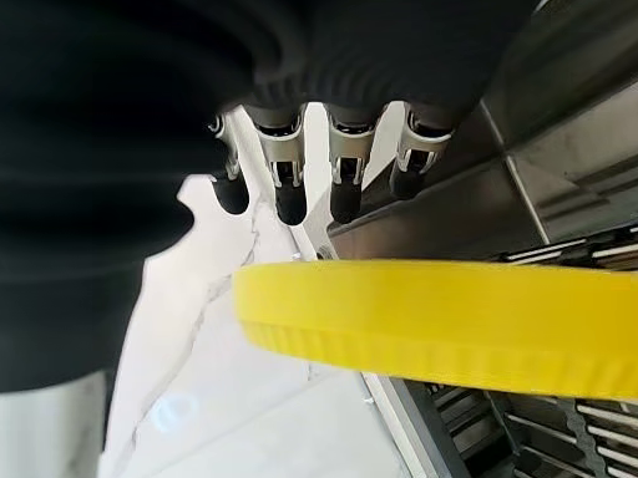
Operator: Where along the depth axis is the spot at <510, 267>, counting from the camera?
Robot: Somewhere near 2.6 inches.
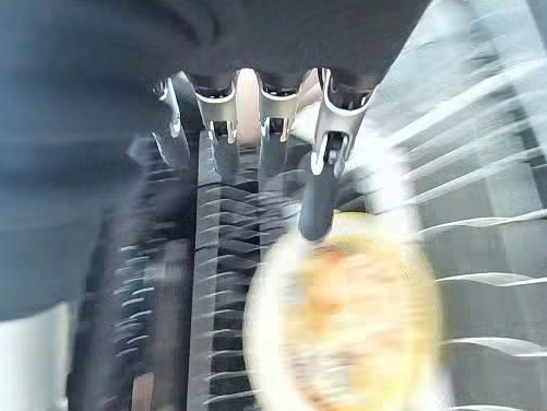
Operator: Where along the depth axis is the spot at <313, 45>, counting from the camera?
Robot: Somewhere near 3.1 inches.
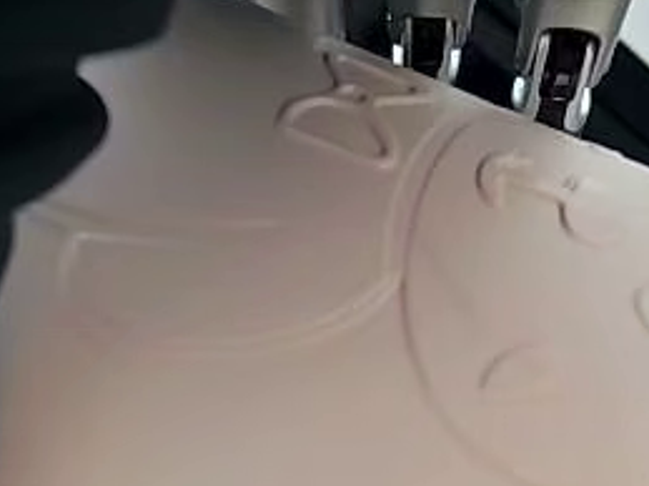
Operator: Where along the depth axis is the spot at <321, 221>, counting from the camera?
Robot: Somewhere near 3.6 inches.
